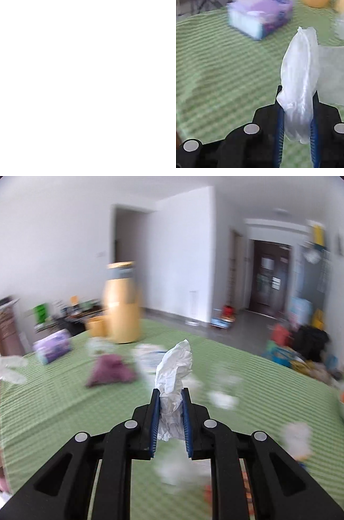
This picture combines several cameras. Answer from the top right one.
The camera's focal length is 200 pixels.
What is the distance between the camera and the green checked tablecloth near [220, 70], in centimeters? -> approximately 35.5 centimeters
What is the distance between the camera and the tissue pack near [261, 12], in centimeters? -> approximately 40.0 centimeters
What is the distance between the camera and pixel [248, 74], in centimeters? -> approximately 35.4 centimeters
